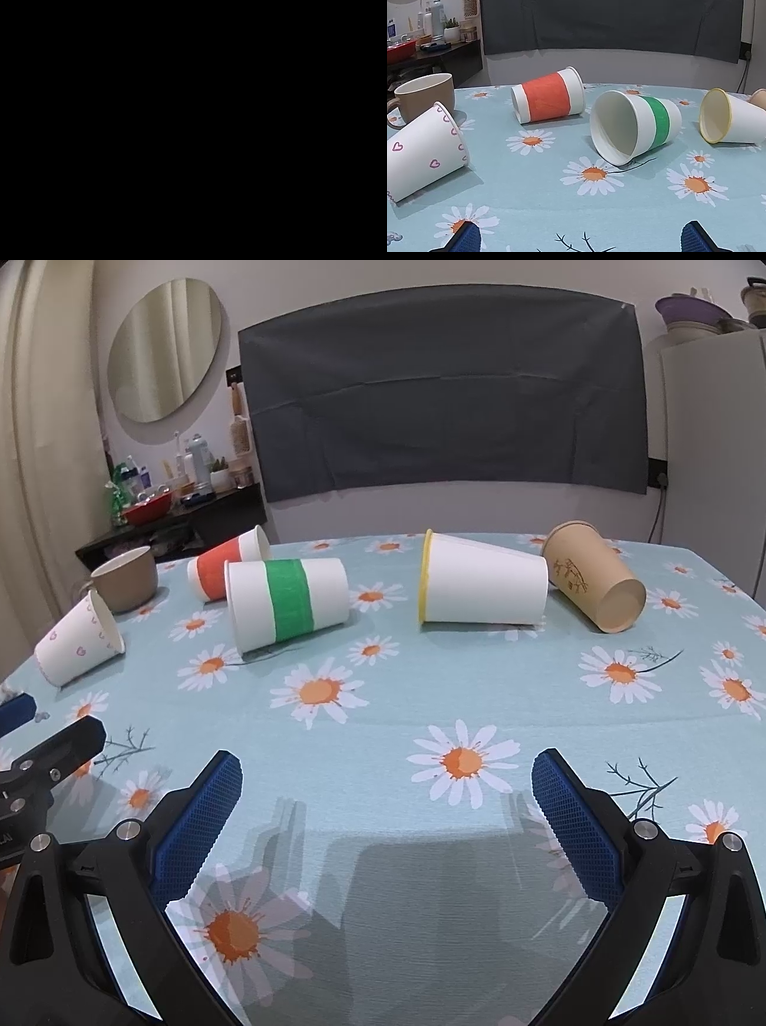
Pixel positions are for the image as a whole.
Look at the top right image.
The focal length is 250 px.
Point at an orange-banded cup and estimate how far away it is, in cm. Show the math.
Location: (548, 101)
Edge pixels: (514, 108), (584, 87)
Size in pixels = √((584 - 514)² + (108 - 87)²) = 73 px
Physical size ≈ 9.7 cm
Depth = focal length × physical size / size in pixels = 250 × 9.7 / 73 = 33.2 cm
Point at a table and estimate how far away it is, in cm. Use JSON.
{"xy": [540, 189], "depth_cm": 22.4}
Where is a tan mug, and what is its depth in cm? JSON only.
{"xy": [426, 101], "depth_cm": 30.4}
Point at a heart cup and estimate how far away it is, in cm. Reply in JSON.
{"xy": [420, 159], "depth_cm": 18.9}
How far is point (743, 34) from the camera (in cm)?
89.3
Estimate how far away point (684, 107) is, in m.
0.418
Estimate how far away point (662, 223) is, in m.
0.188
